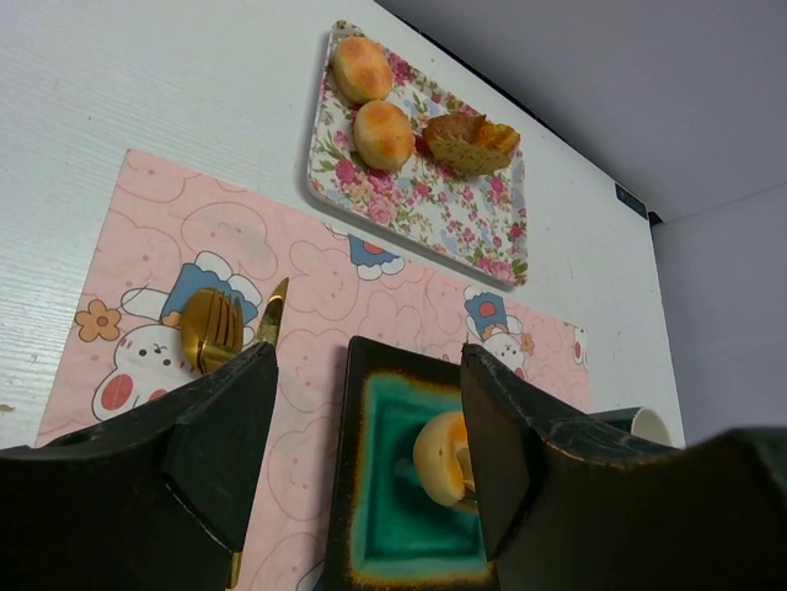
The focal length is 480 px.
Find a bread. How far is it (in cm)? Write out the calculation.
Pixel: (384, 136)
Edge pixels: (384, 101), (384, 169)
Size in the image = 169 − 101 = 68 px
Real size ≈ 6.4 cm
Distance from the camera = focal length × real size ÷ size in the image = 480 × 6.4 ÷ 68 = 45.2 cm
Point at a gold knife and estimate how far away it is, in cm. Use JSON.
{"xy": [268, 329], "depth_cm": 36.5}
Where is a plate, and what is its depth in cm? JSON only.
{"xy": [465, 218], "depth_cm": 54.3}
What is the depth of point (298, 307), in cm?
38.7
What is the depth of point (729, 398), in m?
0.766
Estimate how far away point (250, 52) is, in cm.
42.3
